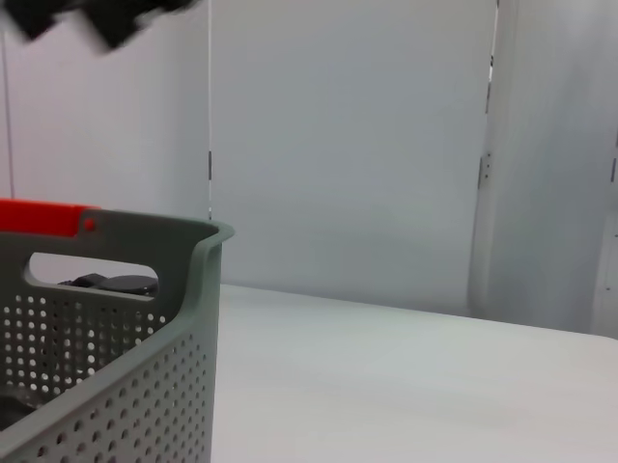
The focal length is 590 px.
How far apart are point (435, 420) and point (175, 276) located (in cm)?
27.7

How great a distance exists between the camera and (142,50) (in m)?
0.703

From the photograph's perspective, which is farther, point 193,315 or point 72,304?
point 72,304

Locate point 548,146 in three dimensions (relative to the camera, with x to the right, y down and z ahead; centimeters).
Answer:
(33.5, -12.1, 80.9)

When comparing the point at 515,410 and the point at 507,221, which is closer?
the point at 515,410

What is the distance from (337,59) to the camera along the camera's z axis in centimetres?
81.5

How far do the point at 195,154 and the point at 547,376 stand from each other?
1.765ft

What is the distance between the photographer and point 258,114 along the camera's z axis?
2.806ft

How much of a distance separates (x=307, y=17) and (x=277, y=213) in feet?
0.914

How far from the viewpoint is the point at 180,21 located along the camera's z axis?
774 mm

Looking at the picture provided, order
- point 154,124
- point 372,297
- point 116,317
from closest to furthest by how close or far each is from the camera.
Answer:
point 116,317, point 154,124, point 372,297

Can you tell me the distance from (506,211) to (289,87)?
354 mm

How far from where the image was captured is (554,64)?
30.88 inches

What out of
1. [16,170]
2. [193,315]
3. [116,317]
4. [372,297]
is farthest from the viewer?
[372,297]

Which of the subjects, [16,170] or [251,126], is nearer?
[16,170]

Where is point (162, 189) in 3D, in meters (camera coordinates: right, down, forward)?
(-0.184, -0.060, 0.774)

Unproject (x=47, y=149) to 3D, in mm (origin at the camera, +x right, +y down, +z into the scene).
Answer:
(-244, -83, 569)

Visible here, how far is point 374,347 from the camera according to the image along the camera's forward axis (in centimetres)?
68.3

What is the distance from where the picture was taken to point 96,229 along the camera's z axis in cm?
42.6

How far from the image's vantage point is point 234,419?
0.516 metres

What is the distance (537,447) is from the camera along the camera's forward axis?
1.619 feet

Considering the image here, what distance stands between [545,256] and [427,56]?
0.327 m

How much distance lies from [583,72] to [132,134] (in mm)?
585
